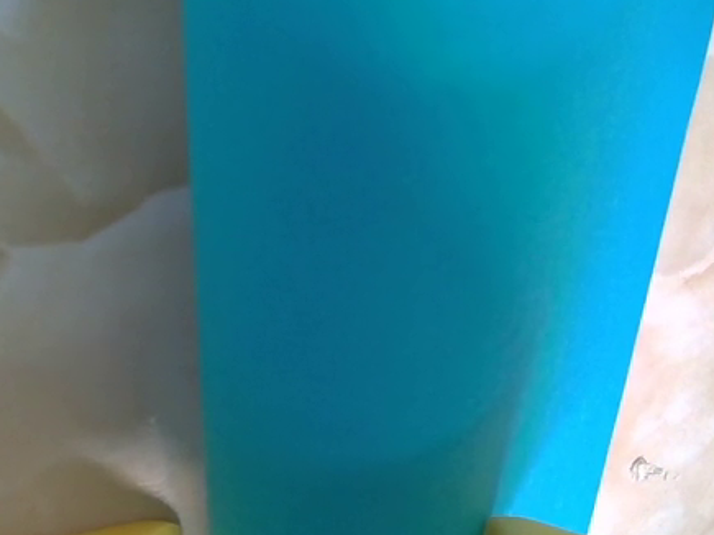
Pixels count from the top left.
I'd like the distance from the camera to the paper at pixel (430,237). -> 3.3 inches
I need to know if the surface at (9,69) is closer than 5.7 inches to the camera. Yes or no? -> yes
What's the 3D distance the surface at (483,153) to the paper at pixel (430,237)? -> 0.5 inches
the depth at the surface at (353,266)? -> 3.1 inches
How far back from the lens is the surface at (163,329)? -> 3.0 inches
